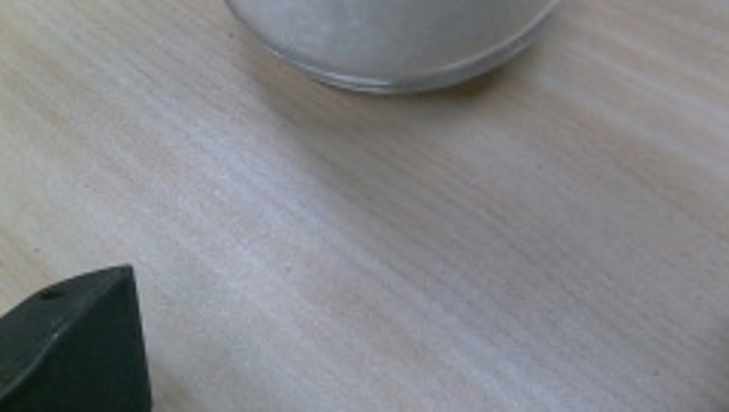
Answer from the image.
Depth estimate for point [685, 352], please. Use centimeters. Depth: 12.6 cm.
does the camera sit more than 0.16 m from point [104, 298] No
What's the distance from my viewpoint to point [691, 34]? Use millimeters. I'd estimate 168 mm.
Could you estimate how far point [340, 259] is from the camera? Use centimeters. Maybe 14.1 cm.
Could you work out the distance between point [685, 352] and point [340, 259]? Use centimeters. Estimated: 7.3 cm.
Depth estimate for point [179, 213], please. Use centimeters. Close to 14.8 cm.
